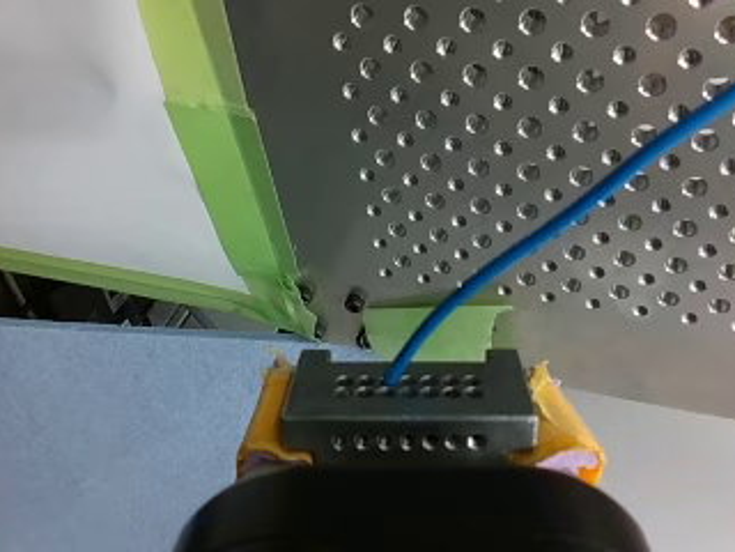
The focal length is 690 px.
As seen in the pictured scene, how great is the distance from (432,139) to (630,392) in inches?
6.67

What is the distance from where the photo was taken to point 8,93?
352mm

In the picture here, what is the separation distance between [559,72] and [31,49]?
236mm

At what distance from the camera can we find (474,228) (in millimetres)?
302

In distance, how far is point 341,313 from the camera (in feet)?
1.253

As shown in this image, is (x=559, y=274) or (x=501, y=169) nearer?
(x=501, y=169)

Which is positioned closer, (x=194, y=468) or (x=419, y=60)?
(x=419, y=60)

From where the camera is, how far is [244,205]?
1.136 feet

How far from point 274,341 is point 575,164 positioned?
0.717 ft

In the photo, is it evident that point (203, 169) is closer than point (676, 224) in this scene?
No

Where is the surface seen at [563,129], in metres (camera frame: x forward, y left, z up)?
(0.252, -0.072, 0.053)

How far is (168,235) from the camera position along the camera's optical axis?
390 millimetres

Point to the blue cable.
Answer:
(619,185)

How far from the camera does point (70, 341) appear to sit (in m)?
0.448

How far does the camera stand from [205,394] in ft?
1.497

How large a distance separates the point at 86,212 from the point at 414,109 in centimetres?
22.4

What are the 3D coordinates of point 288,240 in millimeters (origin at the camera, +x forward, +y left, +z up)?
(354, 40, 18)

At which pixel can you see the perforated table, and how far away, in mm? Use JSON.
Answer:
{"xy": [710, 277], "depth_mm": 276}

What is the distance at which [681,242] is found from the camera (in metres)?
0.269
